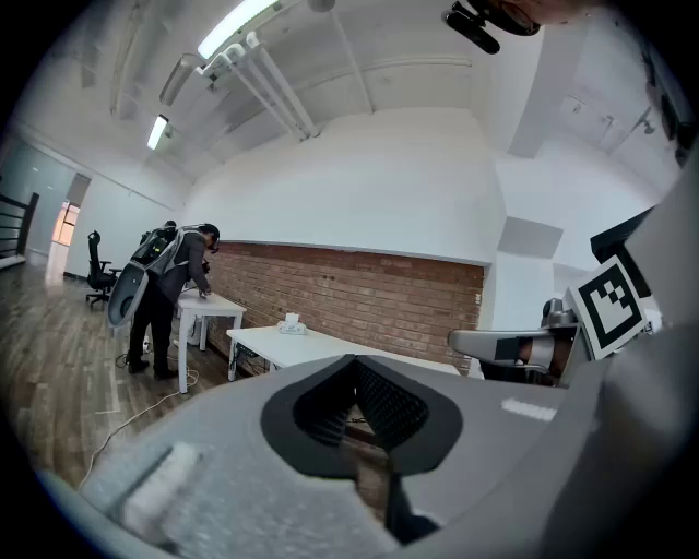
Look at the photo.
### Which has the larger depth value, the brick wall seen at <371, 294> or the point at <233, 180>?
The point at <233, 180>.

### How far away does the point at <474, 167> sit from the point where this was shot?
Approximately 91.5 centimetres.

### What is the Euclidean distance between the point at <441, 345> and the brick wall seen at <371, 294>?
Approximately 56.7 centimetres.

### At what distance from the camera does the point at <472, 221> appear?
Approximately 87.4 centimetres.

### Which sits further from the lens, the point at <236, 193> or the point at <355, 156>?
The point at <236, 193>.

### Find the distance between the point at <233, 180> and the point at <236, 193>.
Approximately 42.7 centimetres.

### From the camera, how far is the point at <409, 200>?
Approximately 102.8 centimetres.

### The point at <441, 345> closer than 40 centimetres to the lens? (Y/N)
N.

